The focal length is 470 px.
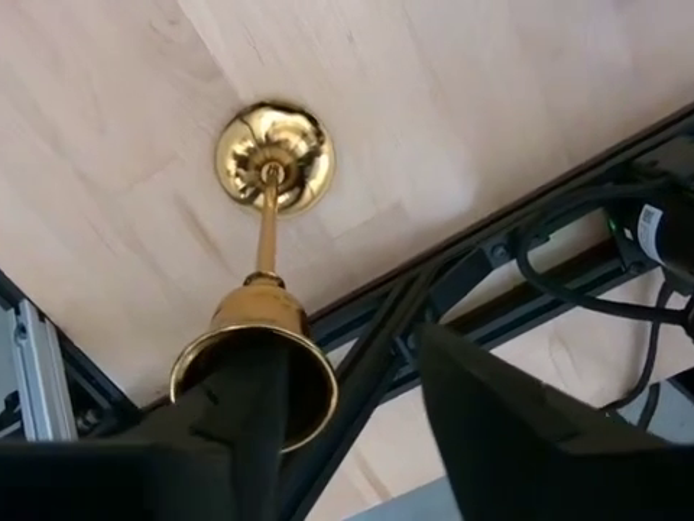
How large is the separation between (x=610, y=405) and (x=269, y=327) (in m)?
0.356

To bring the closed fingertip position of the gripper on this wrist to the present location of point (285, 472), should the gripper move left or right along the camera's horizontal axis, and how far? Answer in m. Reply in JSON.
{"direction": "left", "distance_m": 0.031}

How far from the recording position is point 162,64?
243mm

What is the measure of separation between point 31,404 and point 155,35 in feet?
0.789

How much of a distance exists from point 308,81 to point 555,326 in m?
0.232

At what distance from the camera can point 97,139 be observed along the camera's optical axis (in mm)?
255

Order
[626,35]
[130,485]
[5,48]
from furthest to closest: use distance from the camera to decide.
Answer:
[626,35] → [5,48] → [130,485]

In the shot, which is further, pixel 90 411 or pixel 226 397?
pixel 90 411

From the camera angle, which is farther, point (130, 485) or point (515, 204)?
point (515, 204)

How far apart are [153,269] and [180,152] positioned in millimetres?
80

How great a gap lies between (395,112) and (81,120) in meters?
0.177

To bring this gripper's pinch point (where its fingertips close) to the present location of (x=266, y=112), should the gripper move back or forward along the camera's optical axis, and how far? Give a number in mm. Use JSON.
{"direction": "forward", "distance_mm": 147}

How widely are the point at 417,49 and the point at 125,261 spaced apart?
0.707ft

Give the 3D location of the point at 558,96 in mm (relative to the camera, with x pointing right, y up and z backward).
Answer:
(118, 92, -272)

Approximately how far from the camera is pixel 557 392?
7.3 cm

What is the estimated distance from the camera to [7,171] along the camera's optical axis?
257 mm

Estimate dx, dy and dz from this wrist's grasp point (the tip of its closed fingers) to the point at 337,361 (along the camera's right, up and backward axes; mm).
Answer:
(-8, -50, -213)

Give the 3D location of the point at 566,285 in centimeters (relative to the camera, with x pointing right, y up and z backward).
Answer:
(13.7, -1.6, -30.5)

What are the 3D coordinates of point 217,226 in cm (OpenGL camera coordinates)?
(-8.1, 2.1, -28.5)

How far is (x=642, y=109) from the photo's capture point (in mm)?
280

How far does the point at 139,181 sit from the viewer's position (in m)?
0.268

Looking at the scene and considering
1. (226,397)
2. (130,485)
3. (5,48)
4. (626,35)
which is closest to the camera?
(130,485)

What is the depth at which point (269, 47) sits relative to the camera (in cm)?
24.6

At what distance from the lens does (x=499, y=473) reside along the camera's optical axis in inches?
2.79

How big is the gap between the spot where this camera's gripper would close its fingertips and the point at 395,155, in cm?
18.8

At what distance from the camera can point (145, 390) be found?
332mm
